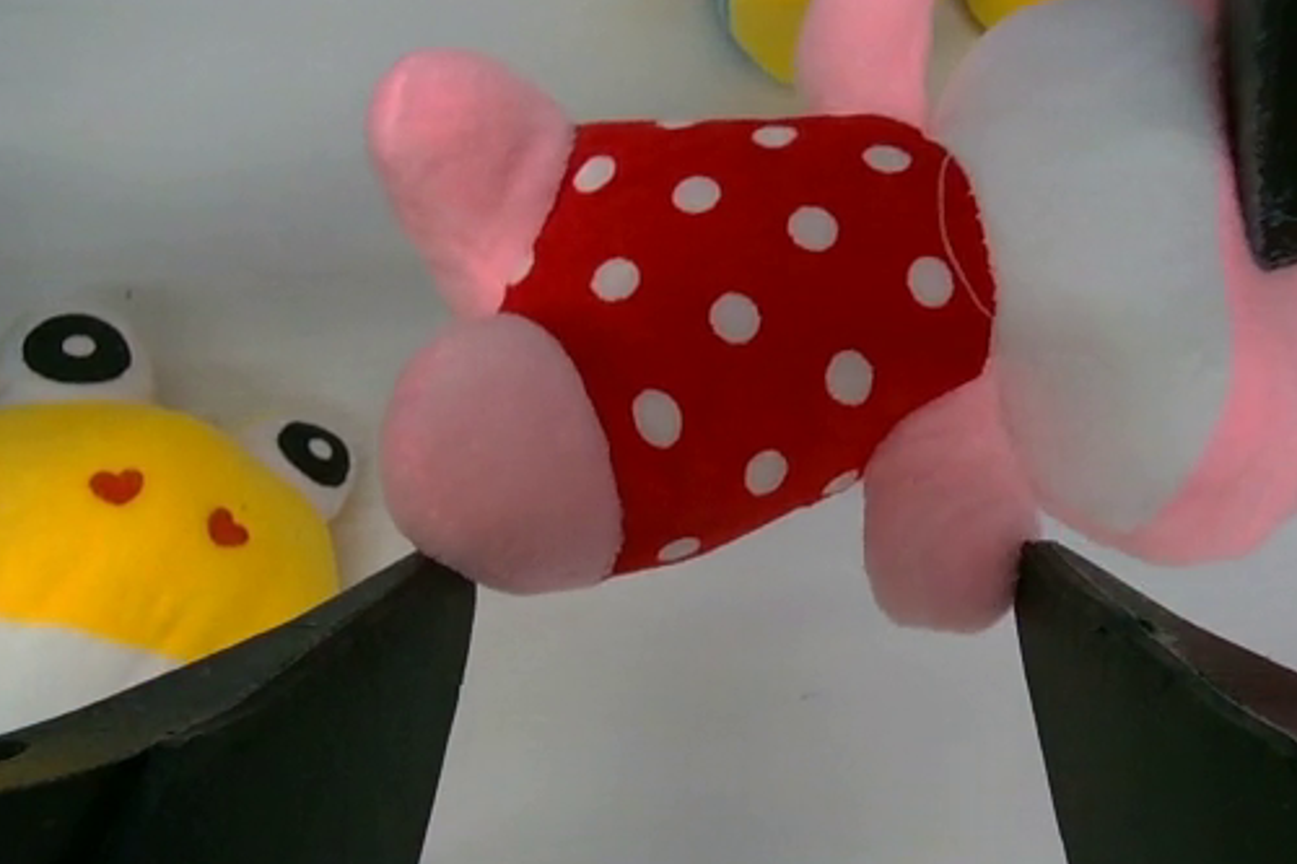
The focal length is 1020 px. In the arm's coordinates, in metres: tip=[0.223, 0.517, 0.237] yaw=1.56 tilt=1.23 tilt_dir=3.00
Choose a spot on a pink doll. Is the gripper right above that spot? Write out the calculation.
Pink doll: pixel (769, 317)
Where the gripper would land: (524, 686)
Offset right in the picture ≈ -0.003 m
Offset up in the picture ≈ 0.032 m
Picture right, in the arm's axes = (cos(yaw), sin(yaw)) = (cos(1.56), sin(1.56)) = (0.011, 1.000)
Picture up, in the arm's axes = (-sin(yaw), cos(yaw)) = (-1.000, 0.011)
Move = offset right × picture right + offset up × picture up = -0.003 × (0.011, 1.000) + 0.032 × (-1.000, 0.011) = (-0.032, -0.003) m
Target = tip + move = (0.223, 0.517) + (-0.032, -0.003) = (0.191, 0.514) m
Distance to move = √((-0.032)² + (-0.003)²) = 0.032 m
Lined up (within 0.02 m)? 0.032 ≥ 0.02, so no
